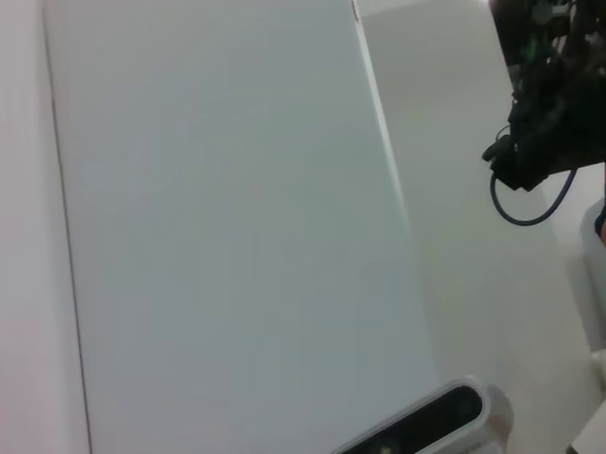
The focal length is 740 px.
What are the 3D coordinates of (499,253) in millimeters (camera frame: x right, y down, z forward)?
(487, 65, 1839)

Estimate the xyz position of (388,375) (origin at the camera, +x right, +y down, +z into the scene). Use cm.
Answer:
(8.6, 15.1, 75.3)

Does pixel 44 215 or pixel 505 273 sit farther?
pixel 505 273

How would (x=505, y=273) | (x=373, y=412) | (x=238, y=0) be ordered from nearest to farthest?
(x=373, y=412) → (x=238, y=0) → (x=505, y=273)

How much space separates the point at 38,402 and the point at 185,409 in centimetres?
14.8

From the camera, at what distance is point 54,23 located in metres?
0.930

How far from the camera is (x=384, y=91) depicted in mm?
1989

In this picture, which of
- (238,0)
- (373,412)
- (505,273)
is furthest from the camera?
(505,273)

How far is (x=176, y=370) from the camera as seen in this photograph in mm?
797

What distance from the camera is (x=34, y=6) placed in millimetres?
931

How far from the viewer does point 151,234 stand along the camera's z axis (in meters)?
0.834

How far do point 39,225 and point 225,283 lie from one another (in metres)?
0.216

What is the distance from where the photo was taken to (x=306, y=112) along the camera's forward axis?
32.59 inches

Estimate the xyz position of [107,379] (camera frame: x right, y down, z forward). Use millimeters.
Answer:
(-213, 167, 810)

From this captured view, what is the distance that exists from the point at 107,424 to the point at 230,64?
1.399 feet

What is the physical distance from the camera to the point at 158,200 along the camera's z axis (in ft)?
2.760

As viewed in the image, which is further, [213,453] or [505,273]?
[505,273]

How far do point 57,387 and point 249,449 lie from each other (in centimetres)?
20.9

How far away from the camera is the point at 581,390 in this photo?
5.713ft

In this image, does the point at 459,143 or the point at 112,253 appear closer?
the point at 112,253

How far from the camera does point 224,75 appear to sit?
0.862 m

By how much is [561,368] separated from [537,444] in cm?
18.6

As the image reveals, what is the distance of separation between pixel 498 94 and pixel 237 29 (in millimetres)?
1206
